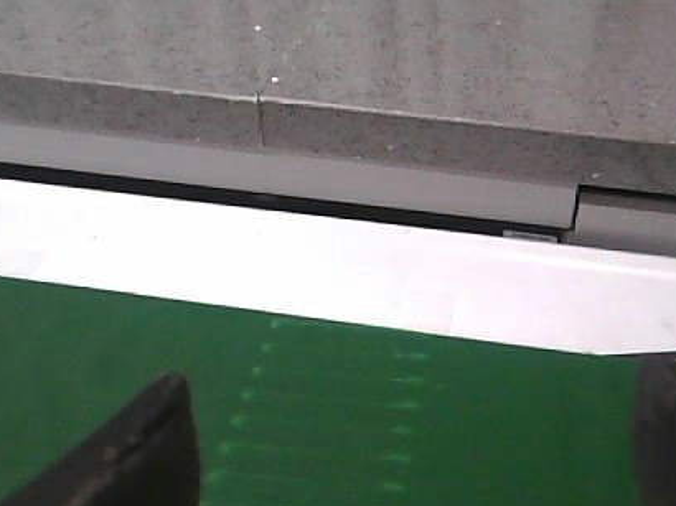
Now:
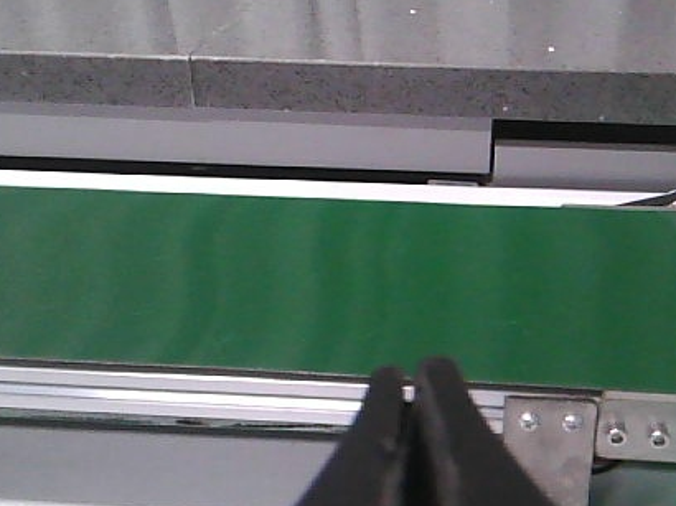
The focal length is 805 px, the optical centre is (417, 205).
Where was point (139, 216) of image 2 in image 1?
[204, 341]
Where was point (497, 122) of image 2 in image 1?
[584, 186]
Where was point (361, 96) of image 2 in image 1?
[439, 150]
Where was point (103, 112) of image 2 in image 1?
[167, 140]
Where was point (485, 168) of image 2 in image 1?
[566, 223]
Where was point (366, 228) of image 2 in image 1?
[441, 380]
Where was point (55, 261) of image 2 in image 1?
[118, 409]
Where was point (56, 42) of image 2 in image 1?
[119, 63]
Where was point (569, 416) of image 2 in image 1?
out of view
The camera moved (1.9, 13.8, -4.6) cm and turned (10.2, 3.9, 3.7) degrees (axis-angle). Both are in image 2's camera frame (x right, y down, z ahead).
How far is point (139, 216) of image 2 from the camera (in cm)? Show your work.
Match in image 1: (204, 341)
Lens distortion: small
Without the rotation = (204, 341) rotated by (-10.2, -3.9, -3.7) degrees = (147, 516)
Disparity in y = 516 − 216 = 300 px
Pixels from centre = 516 − 205 = 311 px
Depth = (focal length × move down − pixels from centre × move ahead) / disparity = (805 × 13.8 − 311 × (-4.6)) / 300 = (11109 − (-1430.6)) / 300 = 12539.6 / 300 = 41.8 cm
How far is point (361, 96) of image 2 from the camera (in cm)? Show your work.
Match in image 1: (439, 150)
Lens distortion: small
Without the rotation = (439, 150) rotated by (-10.2, -3.9, -3.7) degrees = (385, 294)
Disparity in y = 294 − 96 = 198 px
Pixels from centre = 294 − 205 = 89 px
Depth = (focal length × move down − pixels from centre × move ahead) / disparity = (805 × 13.8 − 89 × (-4.6)) / 198 = (11109 − (-409.4)) / 198 = 11518.4 / 198 = 58.2 cm
